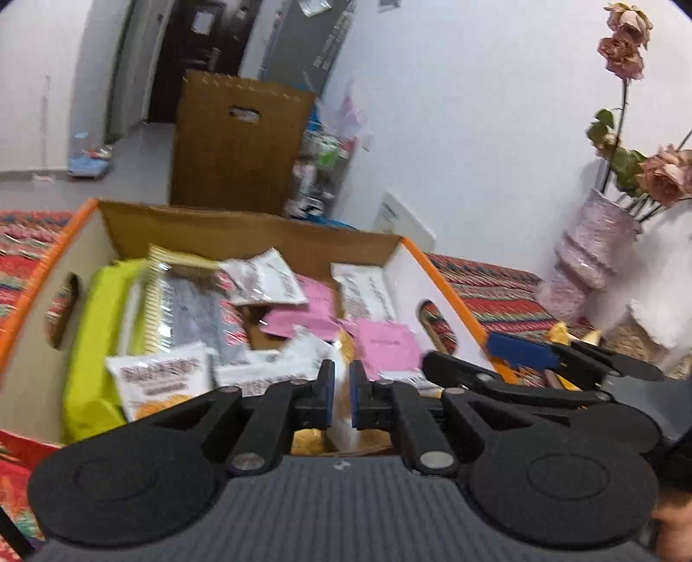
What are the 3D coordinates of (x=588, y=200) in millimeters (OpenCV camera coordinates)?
(411, -148, 414)

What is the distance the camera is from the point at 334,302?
30.2 cm

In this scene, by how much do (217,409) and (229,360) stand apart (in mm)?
125

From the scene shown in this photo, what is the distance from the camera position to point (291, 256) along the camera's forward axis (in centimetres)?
31.0

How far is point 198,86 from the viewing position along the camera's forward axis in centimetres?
68.0

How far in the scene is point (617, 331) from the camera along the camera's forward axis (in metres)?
0.39

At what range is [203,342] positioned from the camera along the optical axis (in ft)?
0.66

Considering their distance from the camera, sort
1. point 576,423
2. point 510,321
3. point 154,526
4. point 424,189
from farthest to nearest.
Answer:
1. point 424,189
2. point 510,321
3. point 576,423
4. point 154,526

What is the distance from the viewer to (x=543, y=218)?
656mm

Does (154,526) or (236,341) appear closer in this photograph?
(154,526)

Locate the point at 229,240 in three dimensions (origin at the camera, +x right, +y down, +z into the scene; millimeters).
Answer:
(-105, -44, 282)

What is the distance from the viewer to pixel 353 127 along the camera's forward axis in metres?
1.71

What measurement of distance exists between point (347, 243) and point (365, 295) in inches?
2.20

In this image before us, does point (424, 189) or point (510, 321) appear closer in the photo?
point (510, 321)

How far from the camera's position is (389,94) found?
1.36m

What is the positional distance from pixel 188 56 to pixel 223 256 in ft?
13.92

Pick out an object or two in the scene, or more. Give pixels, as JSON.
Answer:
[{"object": "orange packet", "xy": [344, 402]}]

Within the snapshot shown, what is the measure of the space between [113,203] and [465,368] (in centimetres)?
29.4
